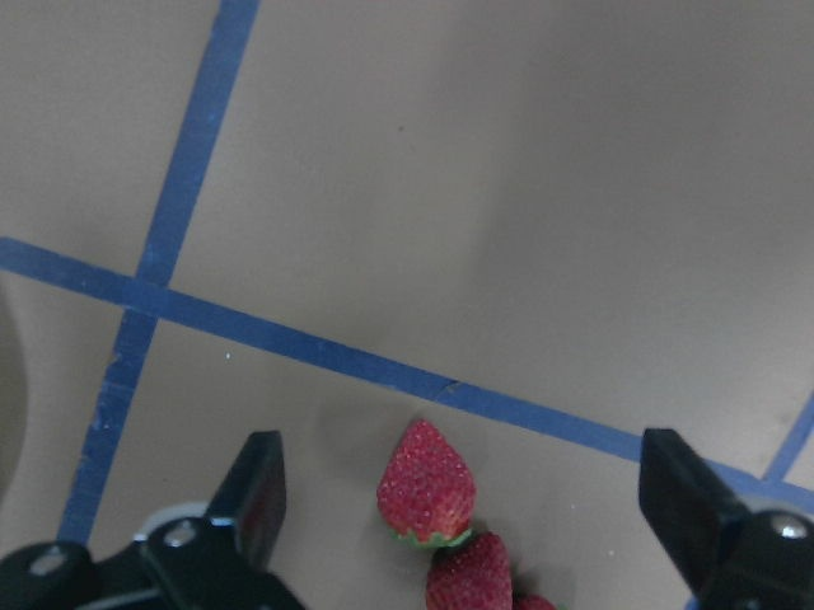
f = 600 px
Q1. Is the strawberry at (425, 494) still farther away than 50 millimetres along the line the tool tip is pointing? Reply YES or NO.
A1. NO

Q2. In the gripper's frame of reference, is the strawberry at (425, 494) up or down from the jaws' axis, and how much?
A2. down 26 millimetres

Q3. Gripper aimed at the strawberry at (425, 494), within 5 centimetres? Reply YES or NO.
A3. YES

